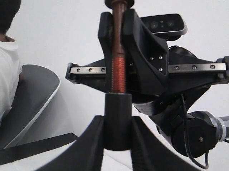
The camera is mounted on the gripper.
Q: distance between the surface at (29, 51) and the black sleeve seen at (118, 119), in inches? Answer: About 39.3 inches apart.
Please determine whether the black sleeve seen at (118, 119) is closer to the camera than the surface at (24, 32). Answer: Yes.
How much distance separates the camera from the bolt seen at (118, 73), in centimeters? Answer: The bolt seen at (118, 73) sits about 11.2 centimeters away.
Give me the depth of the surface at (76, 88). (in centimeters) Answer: It's roughly 85.9 centimeters from the lens.
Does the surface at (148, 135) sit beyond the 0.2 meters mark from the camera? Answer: No.
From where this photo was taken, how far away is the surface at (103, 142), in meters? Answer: The camera is 0.107 meters from the surface at (103, 142).
